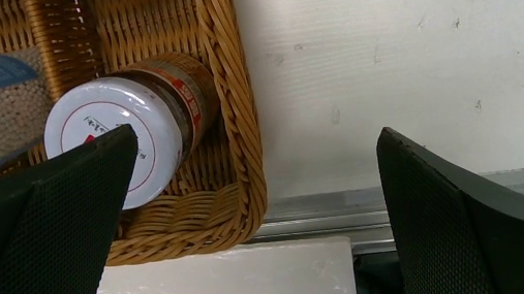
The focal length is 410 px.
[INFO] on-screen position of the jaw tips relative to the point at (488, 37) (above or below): below
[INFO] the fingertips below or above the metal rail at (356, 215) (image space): above
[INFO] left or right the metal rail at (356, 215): right
